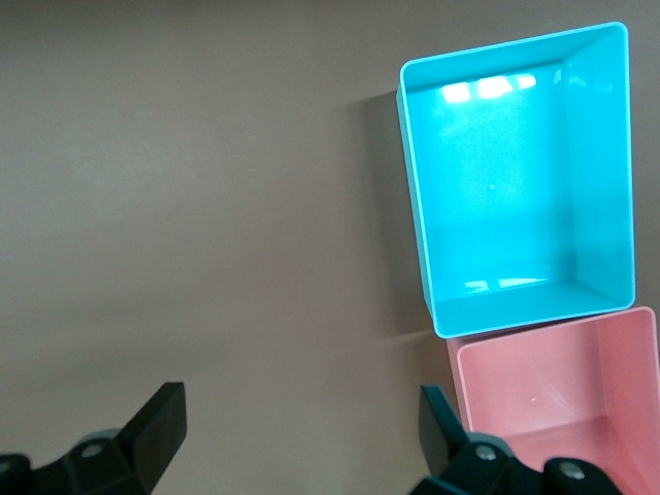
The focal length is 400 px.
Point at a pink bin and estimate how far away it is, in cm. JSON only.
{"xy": [569, 389], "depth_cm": 60.3}
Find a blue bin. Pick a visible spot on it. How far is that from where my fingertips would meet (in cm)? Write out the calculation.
Where the fingertips would meet: pixel (306, 394), depth ≈ 16.4 cm
Blue bin: pixel (517, 126), depth ≈ 53.0 cm
Ahead = object depth − fingertip depth = 53.0 − 16.4 = 36.6 cm
Right of the fingertips ≈ 25.8 cm
Down from the fingertips ≈ -22.4 cm
Distance = √(ahead² + right² + down²) = √(36.6² + 25.8² + (-22.4)²) = 50.1 cm
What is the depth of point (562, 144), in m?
0.53
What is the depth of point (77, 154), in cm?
53.9
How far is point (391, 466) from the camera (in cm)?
63.2
